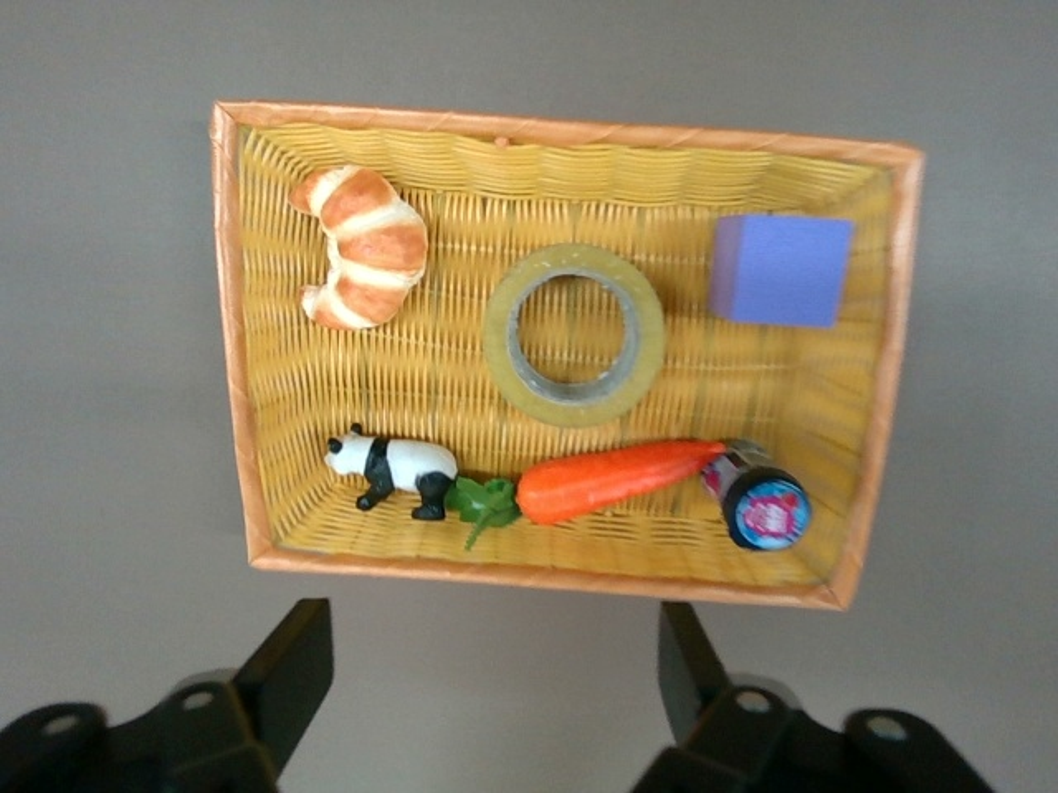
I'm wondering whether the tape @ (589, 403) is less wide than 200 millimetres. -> Yes.
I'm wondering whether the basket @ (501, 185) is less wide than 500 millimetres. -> Yes.
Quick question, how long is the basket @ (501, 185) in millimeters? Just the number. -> 396
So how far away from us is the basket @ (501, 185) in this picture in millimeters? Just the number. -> 402
